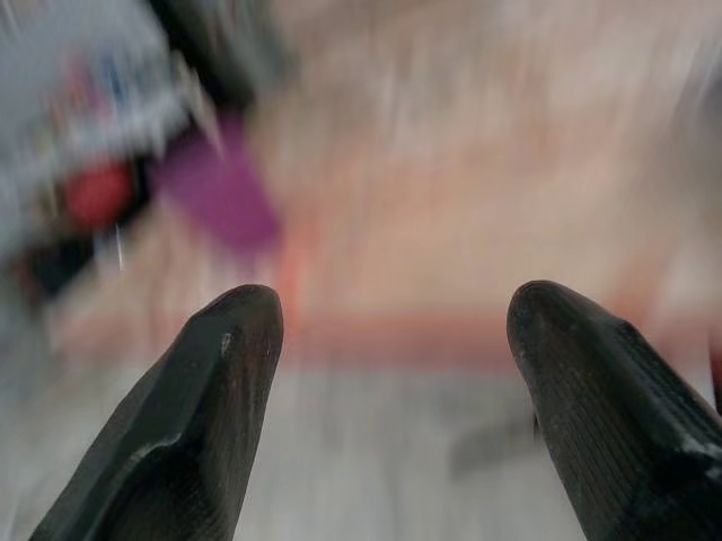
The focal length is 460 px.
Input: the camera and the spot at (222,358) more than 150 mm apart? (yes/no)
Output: No
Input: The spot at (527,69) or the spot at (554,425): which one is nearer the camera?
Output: The spot at (554,425)
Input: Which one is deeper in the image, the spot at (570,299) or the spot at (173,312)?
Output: The spot at (173,312)
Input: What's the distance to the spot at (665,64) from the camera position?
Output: 288 mm
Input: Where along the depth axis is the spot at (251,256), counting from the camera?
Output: 335 mm
